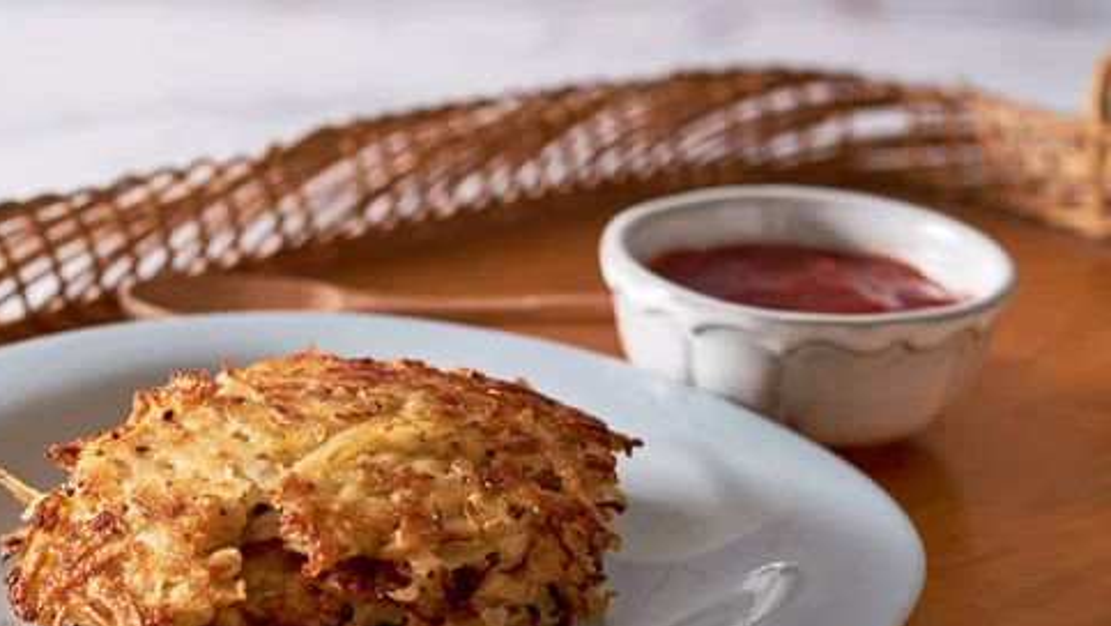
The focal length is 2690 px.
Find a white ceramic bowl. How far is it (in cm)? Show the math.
Pixel: (808, 348)
Endpoints: (606, 279), (987, 339)
Span in the image = sqrt((987 - 606)**2 + (339 - 279)**2) = 386 px
Physical span ~ 8.2 cm
Depth = focal length * physical span / span in the image = 2690 * 8.2 / 386 = 57.1 cm
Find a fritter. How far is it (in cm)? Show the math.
Pixel: (313, 544)
Endpoints: (10, 578), (624, 502)
Span in the image = sqrt((624 - 10)**2 + (578 - 502)**2) = 619 px
Physical span ~ 10.8 cm
Depth = focal length * physical span / span in the image = 2690 * 10.8 / 619 = 46.9 cm
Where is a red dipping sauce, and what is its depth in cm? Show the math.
Pixel: (801, 279)
Endpoints: (647, 263), (958, 298)
Span in the image = sqrt((958 - 647)**2 + (298 - 263)**2) = 313 px
Physical span ~ 7.0 cm
Depth = focal length * physical span / span in the image = 2690 * 7.0 / 313 = 60.2 cm
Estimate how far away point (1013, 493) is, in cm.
57.1
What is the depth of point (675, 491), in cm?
54.0
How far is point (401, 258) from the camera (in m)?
0.679
